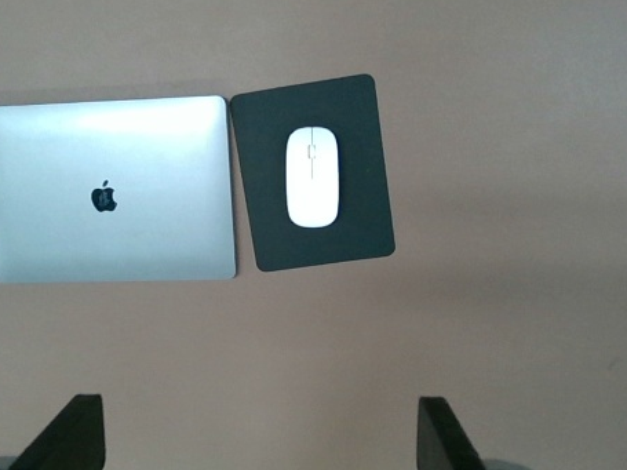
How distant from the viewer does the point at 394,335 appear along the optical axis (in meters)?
0.649

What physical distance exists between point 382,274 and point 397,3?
0.305 metres

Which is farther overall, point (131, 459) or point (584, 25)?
point (131, 459)

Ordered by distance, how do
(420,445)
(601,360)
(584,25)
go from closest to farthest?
(420,445)
(584,25)
(601,360)

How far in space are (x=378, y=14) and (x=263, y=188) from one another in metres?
0.230

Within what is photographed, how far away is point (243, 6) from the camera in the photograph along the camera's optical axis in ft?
1.904

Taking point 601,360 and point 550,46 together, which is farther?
point 601,360

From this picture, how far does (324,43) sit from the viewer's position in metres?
0.586

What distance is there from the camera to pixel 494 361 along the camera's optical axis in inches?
25.70

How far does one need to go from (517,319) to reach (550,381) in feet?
0.295

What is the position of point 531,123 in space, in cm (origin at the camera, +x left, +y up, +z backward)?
(-24.2, 12.4, -59.8)

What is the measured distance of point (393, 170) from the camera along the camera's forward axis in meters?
0.612

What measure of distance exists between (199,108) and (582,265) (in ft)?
1.560

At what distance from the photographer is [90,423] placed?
141 mm

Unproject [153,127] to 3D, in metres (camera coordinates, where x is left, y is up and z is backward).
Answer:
(0.183, 0.123, -0.601)

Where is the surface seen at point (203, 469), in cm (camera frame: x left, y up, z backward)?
(14.3, -30.3, -69.0)

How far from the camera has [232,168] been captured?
61.5cm

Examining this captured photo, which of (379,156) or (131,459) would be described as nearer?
(379,156)

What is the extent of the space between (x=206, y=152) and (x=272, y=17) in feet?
0.547

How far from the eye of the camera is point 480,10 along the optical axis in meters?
0.576

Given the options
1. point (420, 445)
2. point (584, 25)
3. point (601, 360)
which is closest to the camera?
point (420, 445)

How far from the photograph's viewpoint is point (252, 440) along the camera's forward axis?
2.233ft

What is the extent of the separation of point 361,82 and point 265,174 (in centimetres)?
15.0
